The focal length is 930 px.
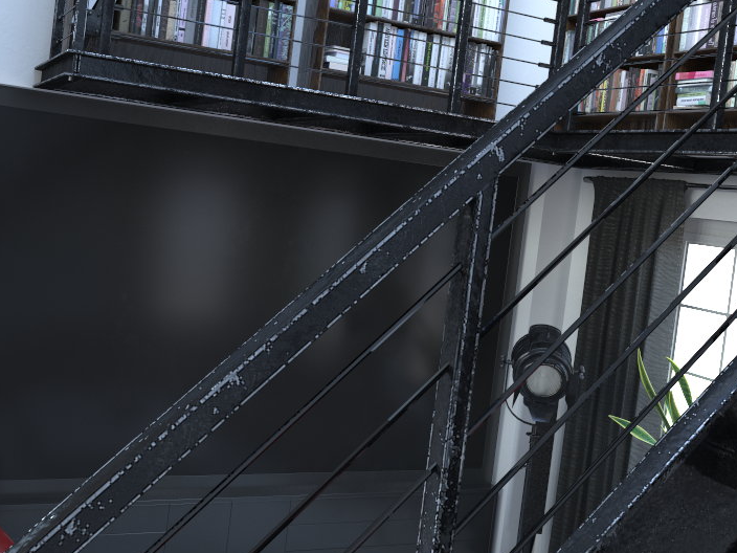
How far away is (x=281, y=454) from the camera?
506 centimetres

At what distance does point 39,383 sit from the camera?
4.43 m

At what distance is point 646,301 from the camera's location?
493cm

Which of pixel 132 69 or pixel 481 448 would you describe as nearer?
pixel 132 69

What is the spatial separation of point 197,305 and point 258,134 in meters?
0.93

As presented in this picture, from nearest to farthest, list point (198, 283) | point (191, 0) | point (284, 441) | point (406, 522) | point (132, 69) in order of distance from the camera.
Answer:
point (132, 69) < point (191, 0) < point (198, 283) < point (284, 441) < point (406, 522)

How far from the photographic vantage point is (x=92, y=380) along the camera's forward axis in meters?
4.55

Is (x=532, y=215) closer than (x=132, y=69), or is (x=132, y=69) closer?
(x=132, y=69)

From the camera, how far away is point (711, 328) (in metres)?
4.86

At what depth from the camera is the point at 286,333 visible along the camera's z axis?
2.80 ft

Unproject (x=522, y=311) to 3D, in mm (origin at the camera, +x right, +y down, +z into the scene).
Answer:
(922, 207, 5612)

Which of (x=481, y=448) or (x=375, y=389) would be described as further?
(x=481, y=448)

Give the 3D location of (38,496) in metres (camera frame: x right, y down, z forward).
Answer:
(-1.60, 1.07, 4.50)

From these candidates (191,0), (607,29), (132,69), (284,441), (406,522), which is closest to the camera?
(607,29)

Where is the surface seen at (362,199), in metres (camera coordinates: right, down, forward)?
(-0.03, -0.42, 5.08)

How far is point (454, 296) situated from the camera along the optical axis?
0.95 metres

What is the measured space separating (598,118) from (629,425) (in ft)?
14.4

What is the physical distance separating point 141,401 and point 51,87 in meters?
1.63

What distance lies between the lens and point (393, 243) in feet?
2.92

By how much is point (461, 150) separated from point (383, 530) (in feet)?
7.15

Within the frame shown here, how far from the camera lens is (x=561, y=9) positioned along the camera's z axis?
4249mm

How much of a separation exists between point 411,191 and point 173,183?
1.37m

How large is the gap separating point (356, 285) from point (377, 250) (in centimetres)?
4
